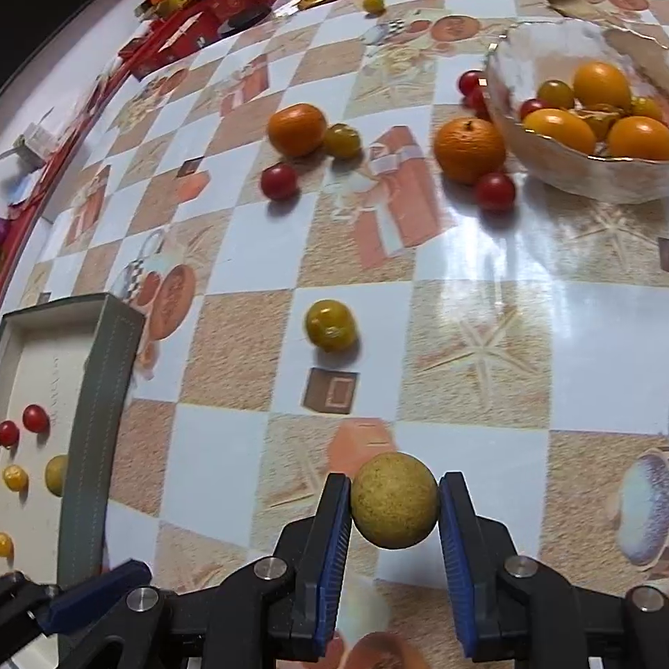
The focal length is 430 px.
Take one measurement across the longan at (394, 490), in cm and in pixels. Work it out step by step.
Real span ≈ 2.8 cm
Edge pixels: (394, 451), (394, 549)
Span in the image = 549 - 451 = 98 px
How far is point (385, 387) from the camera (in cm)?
18.5
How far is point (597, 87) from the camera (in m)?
0.167
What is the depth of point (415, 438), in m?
0.174
